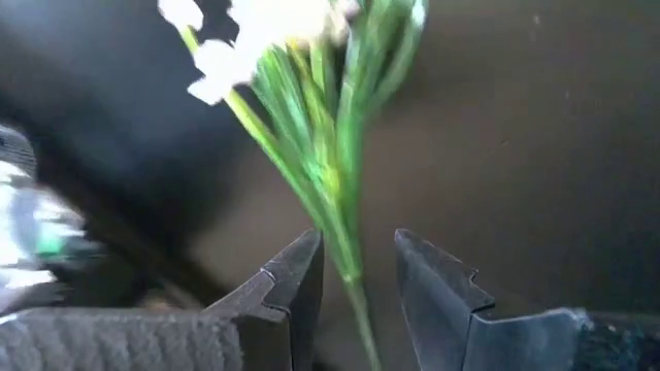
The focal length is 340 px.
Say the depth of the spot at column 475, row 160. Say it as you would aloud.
seven inches
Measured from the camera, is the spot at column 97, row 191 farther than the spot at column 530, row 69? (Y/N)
Y
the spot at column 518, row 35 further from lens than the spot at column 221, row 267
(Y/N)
N
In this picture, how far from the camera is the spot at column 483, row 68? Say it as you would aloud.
six inches
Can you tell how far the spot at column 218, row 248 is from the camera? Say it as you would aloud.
nine inches
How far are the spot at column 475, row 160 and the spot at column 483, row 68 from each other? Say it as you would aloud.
two inches
